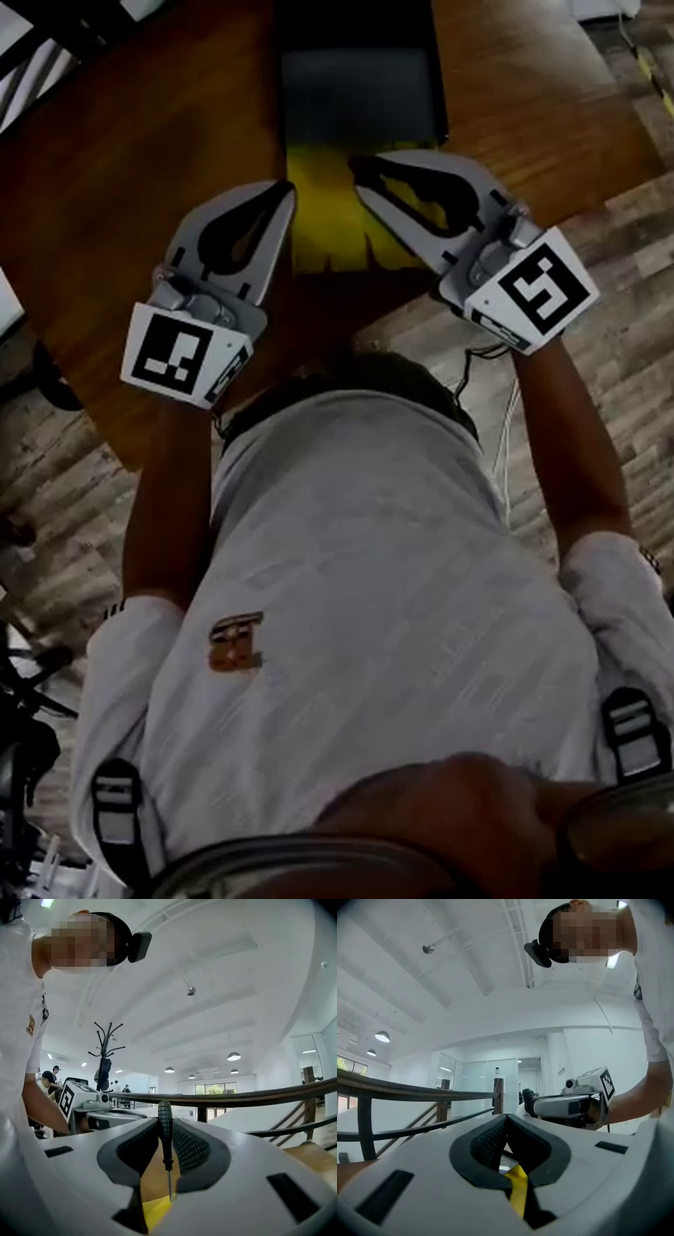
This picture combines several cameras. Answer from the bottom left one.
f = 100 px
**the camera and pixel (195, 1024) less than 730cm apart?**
Yes

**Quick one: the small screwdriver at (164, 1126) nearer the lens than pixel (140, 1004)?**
Yes

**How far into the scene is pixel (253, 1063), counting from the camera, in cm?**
That's 548cm.

